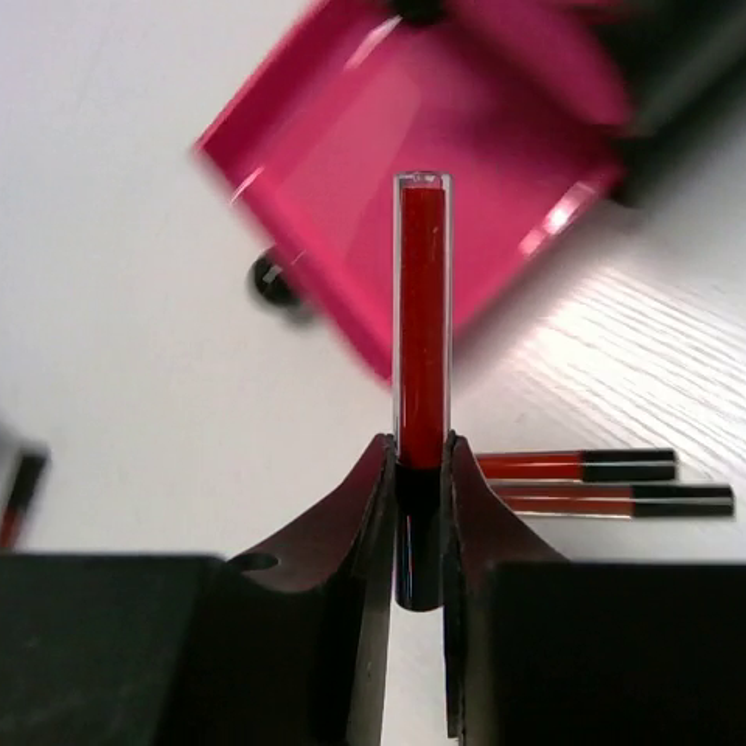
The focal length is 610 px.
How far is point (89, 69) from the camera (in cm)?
39.2
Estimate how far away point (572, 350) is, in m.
0.27
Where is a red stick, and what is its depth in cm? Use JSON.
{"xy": [423, 322], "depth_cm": 13.0}
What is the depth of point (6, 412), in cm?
37.3
